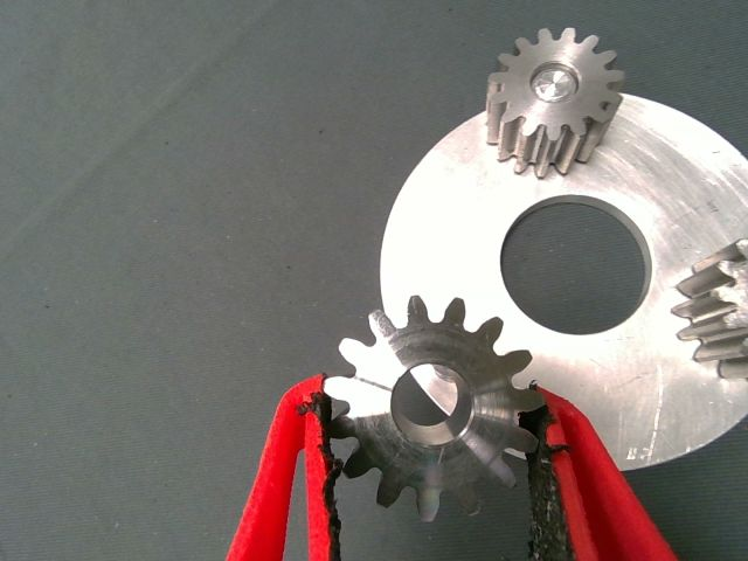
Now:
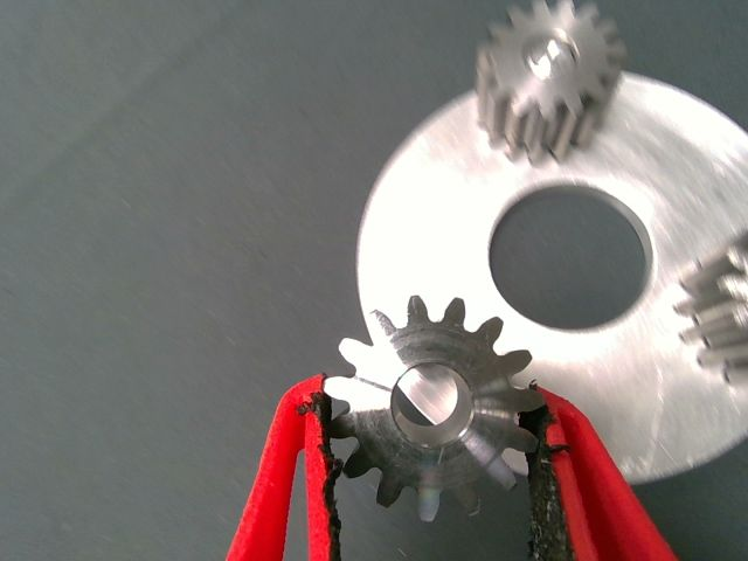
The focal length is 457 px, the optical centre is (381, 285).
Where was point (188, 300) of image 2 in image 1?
[220, 310]
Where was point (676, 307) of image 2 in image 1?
[673, 310]
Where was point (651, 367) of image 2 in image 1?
[651, 364]
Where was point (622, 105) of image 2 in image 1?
[621, 124]
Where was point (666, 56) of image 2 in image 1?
[661, 75]
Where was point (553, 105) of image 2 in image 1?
[558, 127]
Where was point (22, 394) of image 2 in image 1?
[66, 401]
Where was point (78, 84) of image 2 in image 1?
[104, 105]
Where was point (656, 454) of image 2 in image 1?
[656, 442]
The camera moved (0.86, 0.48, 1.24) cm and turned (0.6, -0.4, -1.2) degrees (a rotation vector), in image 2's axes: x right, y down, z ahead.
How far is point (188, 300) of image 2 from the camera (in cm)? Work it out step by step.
Same point in image 1: (220, 310)
Lens distortion: small
With the camera's turn undone = (220, 310) rotated by (-0.6, 0.4, 1.2) degrees = (223, 311)
Disparity in x = 223 - 188 = 35 px
Pixels from centre = 223 - 381 = -158 px
Depth = (focal length * move right - pixels from centre * move ahead) / disparity = (457 * 0.86 - (-158) * 1.24) / 35 = (393.02 - (-195.92)) / 35 = 588.94 / 35 = 16.8 cm
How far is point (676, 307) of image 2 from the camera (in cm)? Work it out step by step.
Same point in image 1: (673, 310)
Lens distortion: small
With the camera's turn undone = (673, 310) rotated by (-0.6, 0.4, 1.2) degrees = (677, 321)
Disparity in y = 321 - 307 = 14 px
Pixels from centre = 321 - 285 = 36 px
Depth = (focal length * move down - pixels from centre * move ahead) / disparity = (457 * 0.48 - 36 * 1.24) / 14 = (219.36 - 44.64) / 14 = 174.72 / 14 = 12.5 cm
